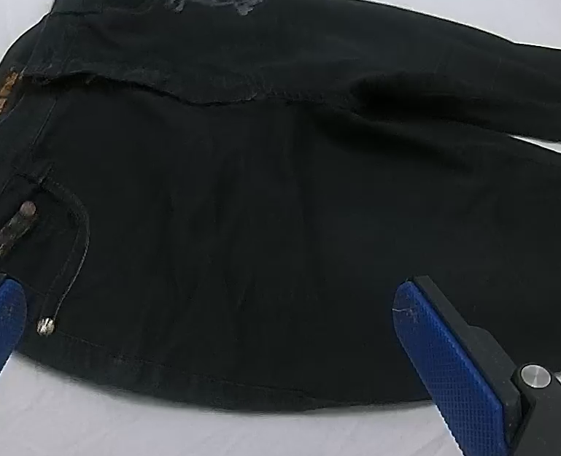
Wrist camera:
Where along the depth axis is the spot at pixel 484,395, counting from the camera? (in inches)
About 3.0 inches

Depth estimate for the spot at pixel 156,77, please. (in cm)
About 34.6 centimeters

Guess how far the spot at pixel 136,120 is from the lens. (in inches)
About 12.8 inches

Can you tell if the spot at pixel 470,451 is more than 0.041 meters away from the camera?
Yes

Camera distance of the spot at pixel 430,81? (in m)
About 0.380 meters

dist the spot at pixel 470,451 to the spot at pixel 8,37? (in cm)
About 50.3 centimeters

